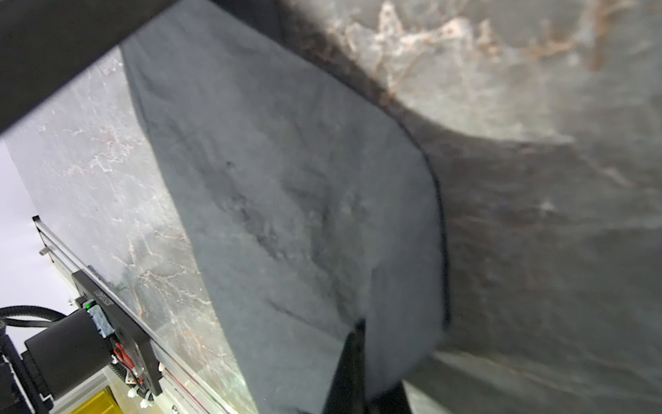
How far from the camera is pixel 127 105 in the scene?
0.516 ft

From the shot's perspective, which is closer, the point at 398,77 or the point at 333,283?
the point at 398,77

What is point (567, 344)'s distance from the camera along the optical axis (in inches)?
2.44

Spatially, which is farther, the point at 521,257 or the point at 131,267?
the point at 131,267

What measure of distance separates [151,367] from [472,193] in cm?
36.5

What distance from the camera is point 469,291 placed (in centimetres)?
7.2

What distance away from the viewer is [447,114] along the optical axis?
0.191 ft

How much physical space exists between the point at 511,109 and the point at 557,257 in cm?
2.6

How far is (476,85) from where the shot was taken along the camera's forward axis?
5.3cm

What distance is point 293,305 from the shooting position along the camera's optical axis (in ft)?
0.377

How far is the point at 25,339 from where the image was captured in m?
0.379

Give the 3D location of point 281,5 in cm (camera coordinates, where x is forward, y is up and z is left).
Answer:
(7.2, 4.3, 1.1)

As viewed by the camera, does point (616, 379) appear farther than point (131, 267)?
No

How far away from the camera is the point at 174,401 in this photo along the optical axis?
34.2 cm

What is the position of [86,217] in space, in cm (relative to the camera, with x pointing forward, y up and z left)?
(31.5, -0.5, 20.9)

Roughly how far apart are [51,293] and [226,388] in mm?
597

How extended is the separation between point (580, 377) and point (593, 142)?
0.044 m

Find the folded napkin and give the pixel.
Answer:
(296,192)
